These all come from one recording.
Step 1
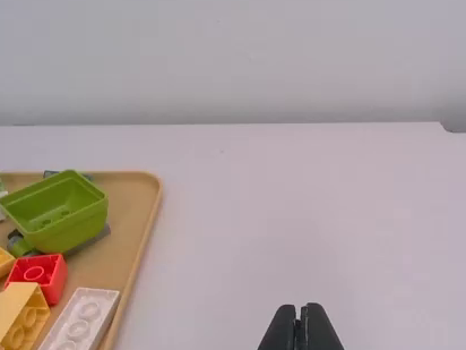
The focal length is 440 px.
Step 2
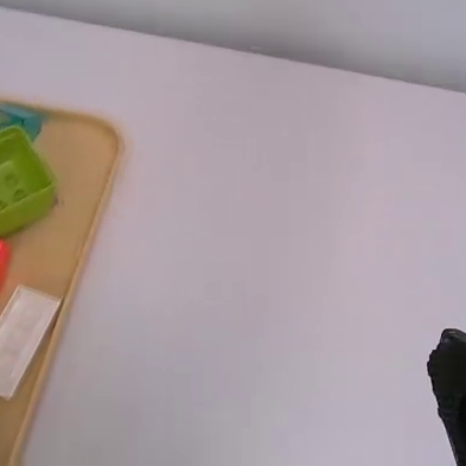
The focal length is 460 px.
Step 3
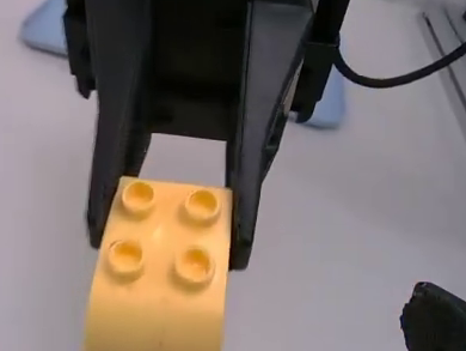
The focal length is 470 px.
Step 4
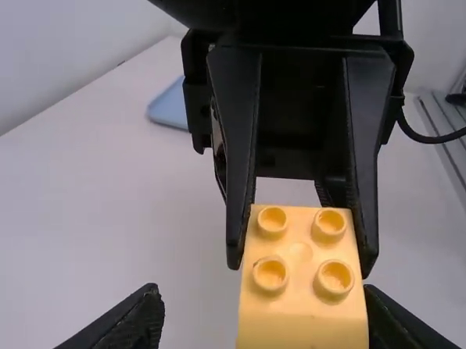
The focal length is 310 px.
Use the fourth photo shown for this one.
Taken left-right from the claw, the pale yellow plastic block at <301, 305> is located 10 millimeters right.
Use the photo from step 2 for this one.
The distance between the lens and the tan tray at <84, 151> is 387 millimeters.
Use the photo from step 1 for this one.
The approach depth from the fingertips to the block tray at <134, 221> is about 266 millimeters.
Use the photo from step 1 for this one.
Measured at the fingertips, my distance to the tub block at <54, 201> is 357 millimeters.
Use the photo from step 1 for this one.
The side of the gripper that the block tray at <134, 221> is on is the left.
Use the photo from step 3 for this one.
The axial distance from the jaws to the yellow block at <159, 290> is 9 millimeters.
